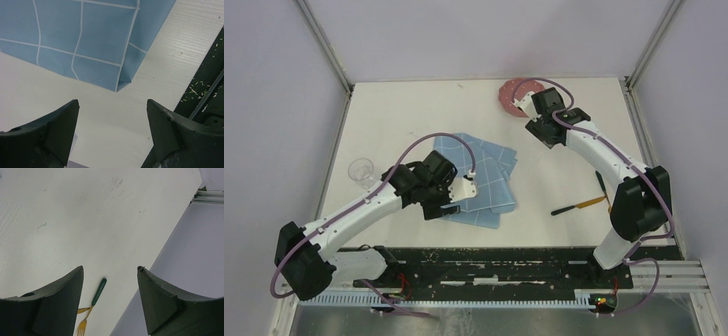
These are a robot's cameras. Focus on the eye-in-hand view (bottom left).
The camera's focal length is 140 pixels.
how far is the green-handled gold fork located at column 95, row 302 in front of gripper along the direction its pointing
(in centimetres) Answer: To be level with the green-handled gold fork located at column 95, row 302, the gripper must still advance 4.6 cm.
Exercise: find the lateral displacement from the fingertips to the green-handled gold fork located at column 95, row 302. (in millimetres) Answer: Laterally, the green-handled gold fork located at column 95, row 302 lies away from the gripper tips by 44 mm to the left.
